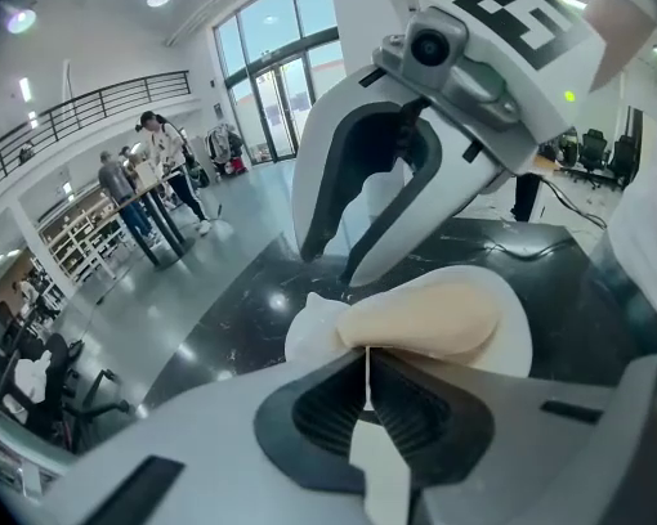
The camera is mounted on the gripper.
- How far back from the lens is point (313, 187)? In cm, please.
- 11.0 cm.
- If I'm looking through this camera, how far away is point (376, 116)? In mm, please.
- 97 mm.
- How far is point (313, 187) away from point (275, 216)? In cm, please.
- 239.1 cm.
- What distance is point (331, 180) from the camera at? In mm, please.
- 107 mm.
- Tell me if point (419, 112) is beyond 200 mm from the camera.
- No.
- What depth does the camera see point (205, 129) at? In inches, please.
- 162.9 in.
